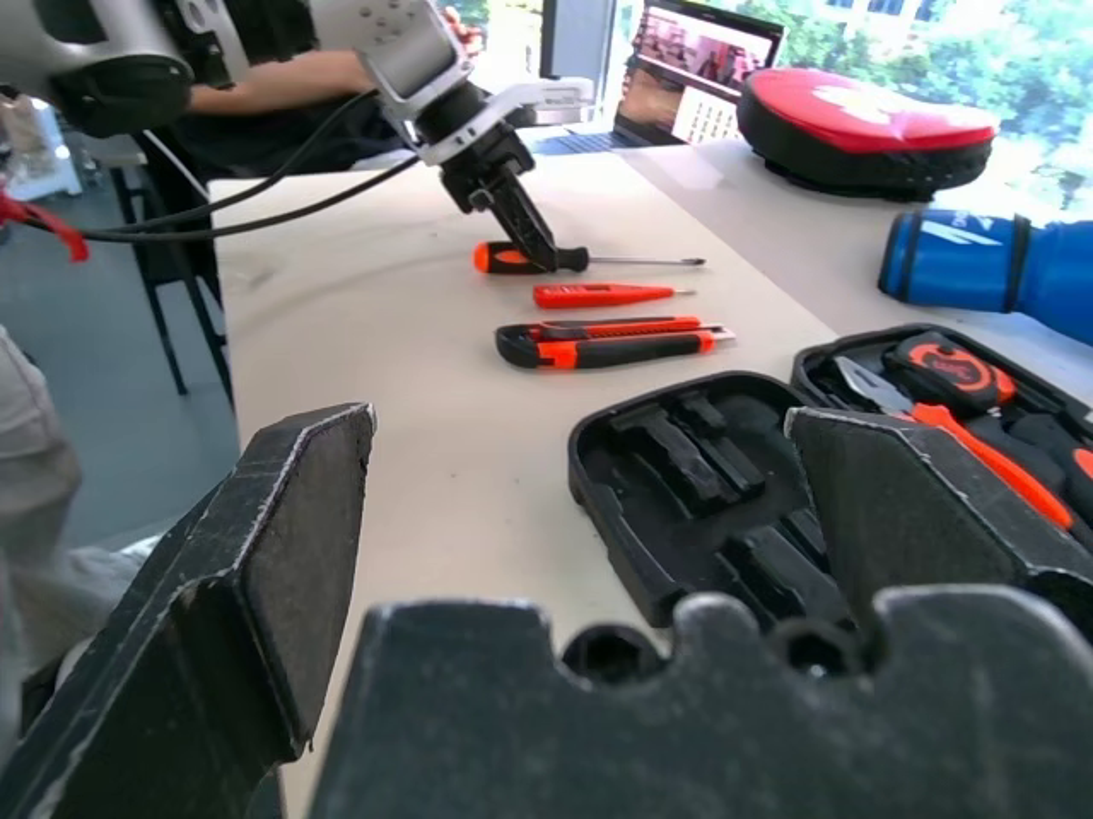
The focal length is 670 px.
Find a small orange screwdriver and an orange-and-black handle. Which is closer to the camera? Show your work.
Small orange screwdriver: pixel (552, 297), depth ≈ 41.7 cm
Orange-and-black handle: pixel (946, 374), depth ≈ 35.5 cm
Compare the depths: 35.5 < 41.7
Closer to the camera: orange-and-black handle
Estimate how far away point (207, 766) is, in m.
0.061
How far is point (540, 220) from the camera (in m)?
0.432
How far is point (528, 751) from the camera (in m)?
0.043
